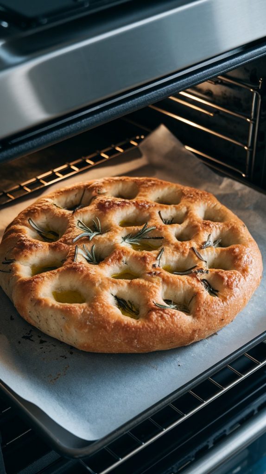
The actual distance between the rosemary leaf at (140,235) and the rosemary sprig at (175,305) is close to 4.3 inches.
